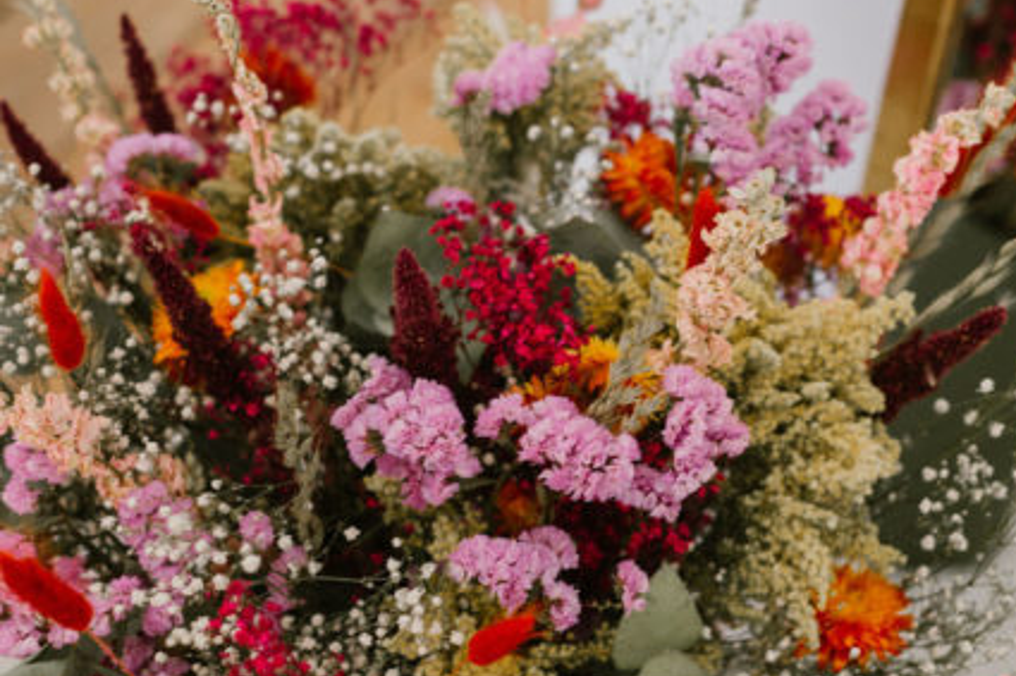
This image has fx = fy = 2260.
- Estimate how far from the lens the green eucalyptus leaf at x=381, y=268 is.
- The camera depth at the green eucalyptus leaf at x=381, y=268 is 84.6 centimeters.
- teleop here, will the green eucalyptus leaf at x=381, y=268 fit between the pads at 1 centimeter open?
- Nope
